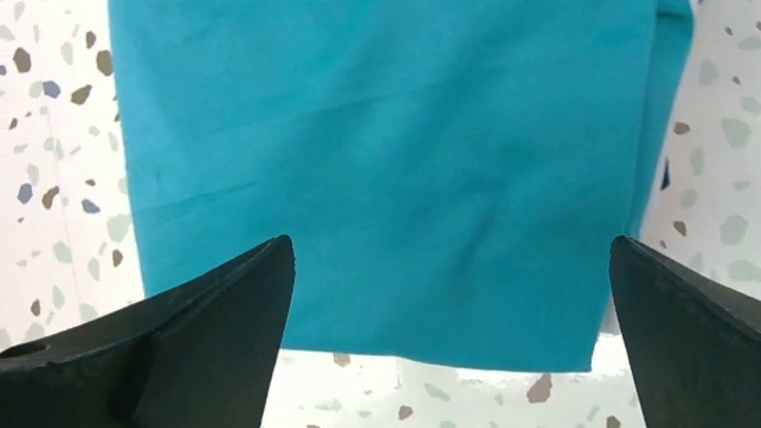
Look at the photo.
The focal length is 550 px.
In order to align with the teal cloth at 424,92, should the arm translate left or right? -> left
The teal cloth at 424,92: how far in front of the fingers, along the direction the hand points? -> about 8.4 centimeters
